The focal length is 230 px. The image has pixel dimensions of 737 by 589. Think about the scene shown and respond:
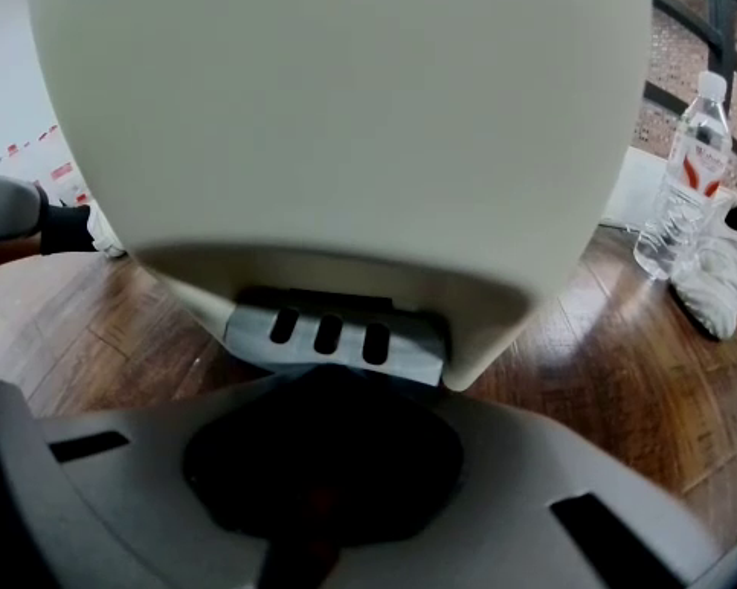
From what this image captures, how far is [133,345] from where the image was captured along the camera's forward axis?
0.433 ft

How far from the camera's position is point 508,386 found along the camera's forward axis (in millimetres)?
129

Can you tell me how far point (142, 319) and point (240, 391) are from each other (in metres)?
0.16

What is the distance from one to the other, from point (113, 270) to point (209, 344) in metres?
0.24

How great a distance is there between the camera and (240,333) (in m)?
0.11

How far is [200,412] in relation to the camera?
0.07 metres

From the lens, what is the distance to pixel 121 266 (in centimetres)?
20.6

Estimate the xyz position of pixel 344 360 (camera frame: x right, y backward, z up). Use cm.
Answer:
(-1.1, -11.1, -3.2)

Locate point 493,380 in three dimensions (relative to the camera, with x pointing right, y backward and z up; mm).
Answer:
(75, -132, -52)

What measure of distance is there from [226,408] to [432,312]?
3.99 inches

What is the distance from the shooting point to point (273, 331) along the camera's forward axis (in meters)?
0.11

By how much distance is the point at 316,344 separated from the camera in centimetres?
11.2

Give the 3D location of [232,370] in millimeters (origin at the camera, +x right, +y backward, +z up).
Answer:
(-84, -131, -51)

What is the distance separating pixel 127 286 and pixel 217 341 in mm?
174

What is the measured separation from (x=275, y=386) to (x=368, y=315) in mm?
54

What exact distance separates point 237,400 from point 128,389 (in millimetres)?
121

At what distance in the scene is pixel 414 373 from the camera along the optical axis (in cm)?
11.4

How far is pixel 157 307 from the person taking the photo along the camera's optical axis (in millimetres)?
162
